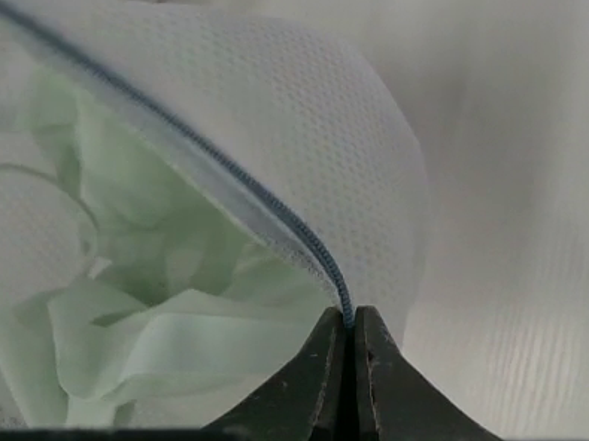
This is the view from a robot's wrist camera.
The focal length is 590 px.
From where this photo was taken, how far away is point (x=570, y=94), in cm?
27.7 centimetres

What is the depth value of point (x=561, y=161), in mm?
278 millimetres

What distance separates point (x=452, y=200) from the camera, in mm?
309 millimetres

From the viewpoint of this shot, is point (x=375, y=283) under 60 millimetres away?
no

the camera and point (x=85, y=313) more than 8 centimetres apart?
yes

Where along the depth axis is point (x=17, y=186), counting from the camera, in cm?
20.3 centimetres

